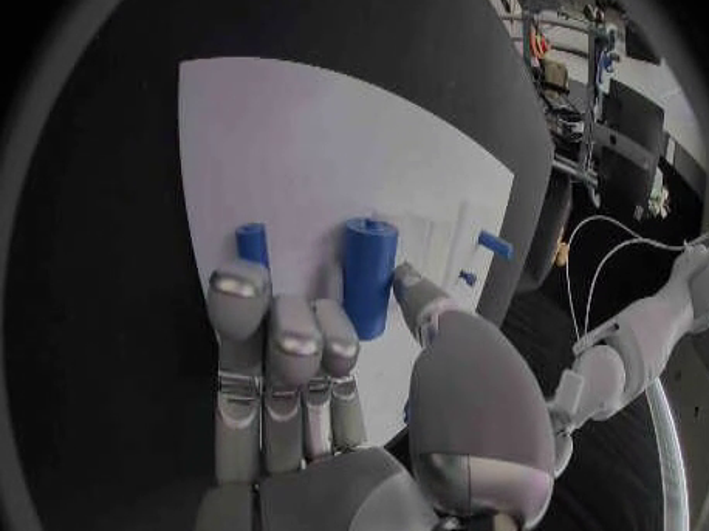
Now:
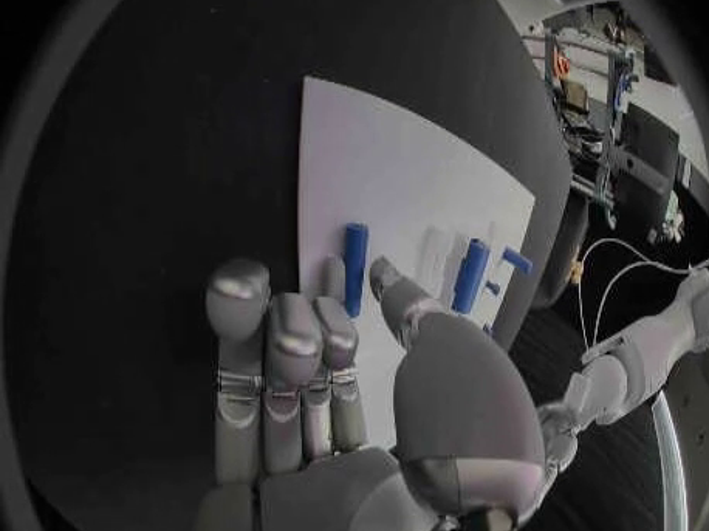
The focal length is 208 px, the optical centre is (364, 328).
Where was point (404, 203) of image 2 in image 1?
[332, 187]
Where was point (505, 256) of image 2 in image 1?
[481, 241]
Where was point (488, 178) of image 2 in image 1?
[452, 150]
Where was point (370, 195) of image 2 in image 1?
[280, 185]
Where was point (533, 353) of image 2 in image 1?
[520, 338]
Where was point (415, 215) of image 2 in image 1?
[350, 201]
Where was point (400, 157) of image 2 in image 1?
[318, 129]
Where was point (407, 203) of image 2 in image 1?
[336, 187]
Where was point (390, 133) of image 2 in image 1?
[302, 102]
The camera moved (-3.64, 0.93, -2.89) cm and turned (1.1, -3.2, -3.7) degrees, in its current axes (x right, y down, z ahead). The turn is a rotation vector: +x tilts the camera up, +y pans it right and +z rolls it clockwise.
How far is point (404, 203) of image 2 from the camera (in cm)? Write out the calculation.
Match in image 1: (332, 187)
Lens distortion: too large to triangulate
Estimated depth ≈ 13.5 cm
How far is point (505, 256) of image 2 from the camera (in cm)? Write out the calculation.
Match in image 1: (481, 241)
Lens distortion: too large to triangulate
Estimated depth ≈ 24.2 cm
